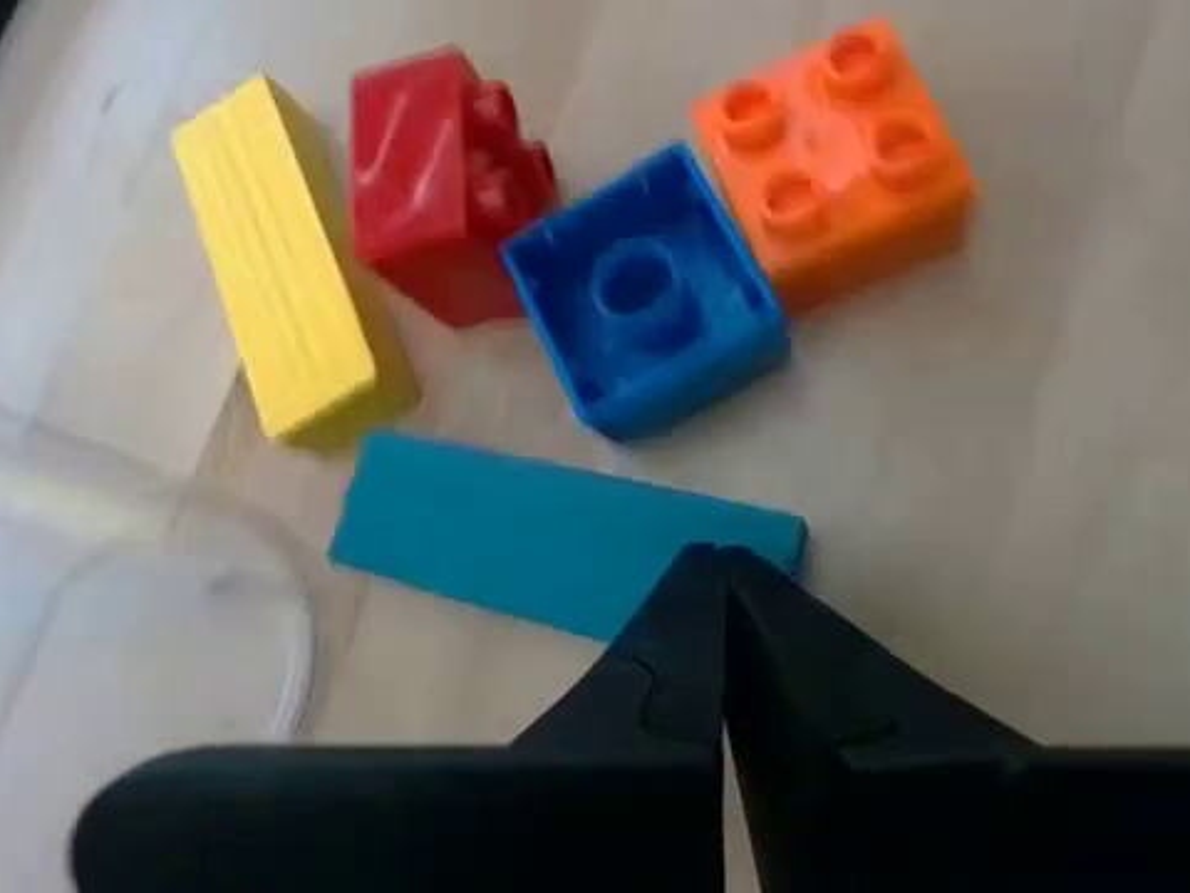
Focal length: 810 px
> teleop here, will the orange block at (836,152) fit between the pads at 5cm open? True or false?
True
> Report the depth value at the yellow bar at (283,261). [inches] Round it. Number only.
6
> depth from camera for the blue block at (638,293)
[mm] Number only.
120
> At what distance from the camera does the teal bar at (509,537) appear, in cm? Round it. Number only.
13
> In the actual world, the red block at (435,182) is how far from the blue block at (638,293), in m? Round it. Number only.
0.03
